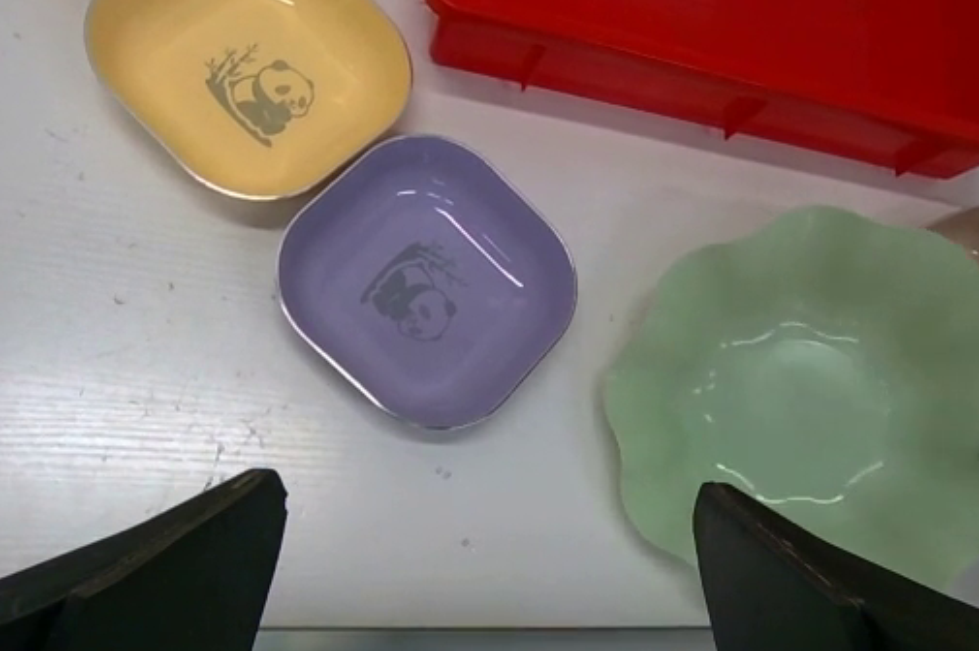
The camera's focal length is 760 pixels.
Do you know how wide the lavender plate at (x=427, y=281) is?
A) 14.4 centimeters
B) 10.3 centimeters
A)
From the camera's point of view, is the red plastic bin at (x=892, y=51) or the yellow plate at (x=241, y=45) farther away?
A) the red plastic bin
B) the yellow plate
A)
